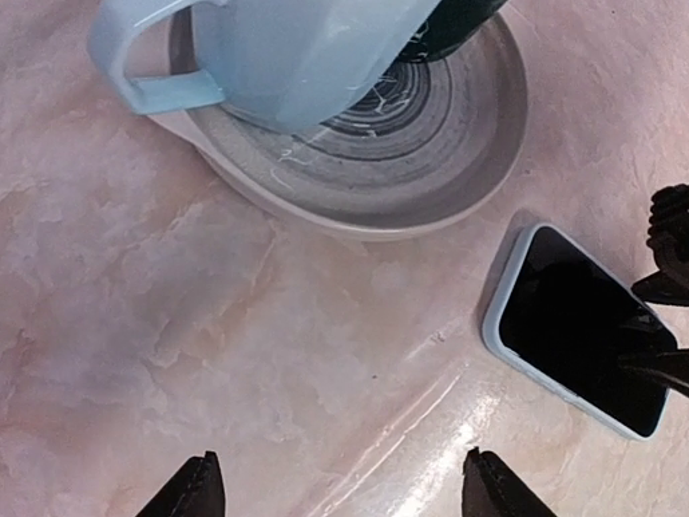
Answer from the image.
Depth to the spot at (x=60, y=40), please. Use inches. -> 7.4 inches.
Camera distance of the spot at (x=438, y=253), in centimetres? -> 22.4 centimetres.
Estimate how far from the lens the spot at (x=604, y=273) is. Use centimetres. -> 24.7 centimetres.
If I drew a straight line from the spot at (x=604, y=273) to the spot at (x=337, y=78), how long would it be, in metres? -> 0.197 metres.
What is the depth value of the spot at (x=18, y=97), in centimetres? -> 17.7 centimetres.
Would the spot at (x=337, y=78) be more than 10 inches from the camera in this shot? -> Nope.
